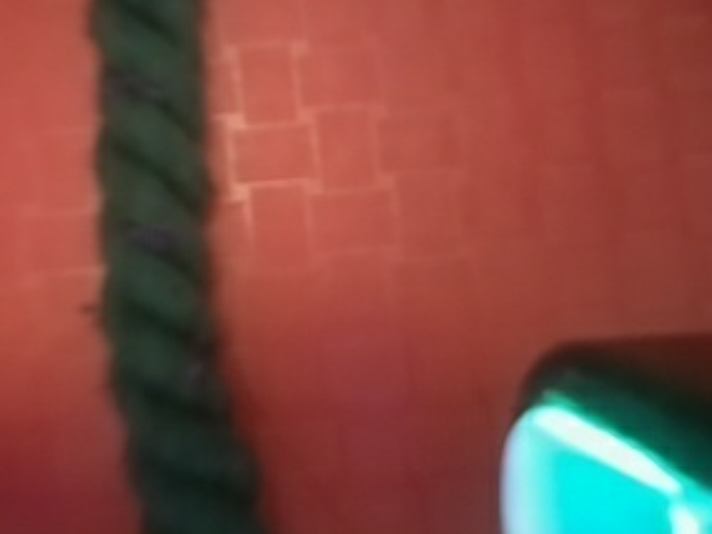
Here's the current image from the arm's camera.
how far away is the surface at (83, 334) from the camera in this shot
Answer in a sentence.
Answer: The surface at (83, 334) sits about 91 mm away.
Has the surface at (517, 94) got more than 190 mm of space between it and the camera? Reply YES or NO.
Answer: NO
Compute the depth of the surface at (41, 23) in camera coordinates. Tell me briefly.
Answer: About 91 mm from the camera.
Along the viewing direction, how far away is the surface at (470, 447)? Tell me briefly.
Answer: Somewhere near 96 mm.
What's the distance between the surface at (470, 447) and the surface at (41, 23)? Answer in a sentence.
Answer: That's roughly 69 mm.
